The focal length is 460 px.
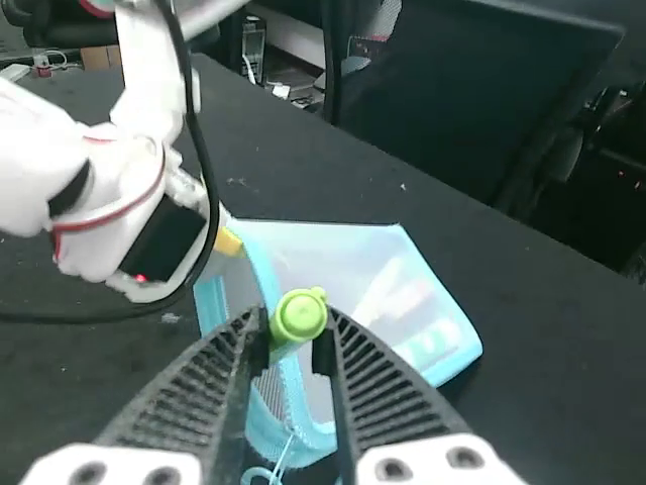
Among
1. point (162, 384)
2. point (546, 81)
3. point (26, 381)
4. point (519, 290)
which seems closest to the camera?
point (162, 384)

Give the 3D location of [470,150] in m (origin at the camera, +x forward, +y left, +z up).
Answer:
(0.722, -0.242, 0.139)

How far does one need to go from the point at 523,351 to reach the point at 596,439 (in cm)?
7.2

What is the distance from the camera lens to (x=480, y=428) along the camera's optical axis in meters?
0.30

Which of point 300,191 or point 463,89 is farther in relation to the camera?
point 463,89

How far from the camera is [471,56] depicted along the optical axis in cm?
65.5

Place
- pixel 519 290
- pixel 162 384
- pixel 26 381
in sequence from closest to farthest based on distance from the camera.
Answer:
pixel 162 384 → pixel 26 381 → pixel 519 290

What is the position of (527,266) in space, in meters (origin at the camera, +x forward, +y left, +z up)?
(0.426, -0.195, -0.026)

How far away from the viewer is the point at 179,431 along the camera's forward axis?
0.08 m

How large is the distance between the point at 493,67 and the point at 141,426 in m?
0.69

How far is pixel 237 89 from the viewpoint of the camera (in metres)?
0.61

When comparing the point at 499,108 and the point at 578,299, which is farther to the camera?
the point at 499,108

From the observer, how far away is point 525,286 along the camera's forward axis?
1.331ft

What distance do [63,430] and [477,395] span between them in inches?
10.37

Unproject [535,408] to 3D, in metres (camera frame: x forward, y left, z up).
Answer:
(0.315, -0.149, -0.117)

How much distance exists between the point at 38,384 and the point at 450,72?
637 mm

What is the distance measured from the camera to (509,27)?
0.61 meters

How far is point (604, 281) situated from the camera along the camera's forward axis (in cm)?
42.4

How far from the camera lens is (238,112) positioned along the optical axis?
0.57m

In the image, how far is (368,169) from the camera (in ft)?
1.69

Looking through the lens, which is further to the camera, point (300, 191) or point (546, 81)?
point (546, 81)

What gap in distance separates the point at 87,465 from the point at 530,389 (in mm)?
323

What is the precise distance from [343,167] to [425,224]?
4.58 inches
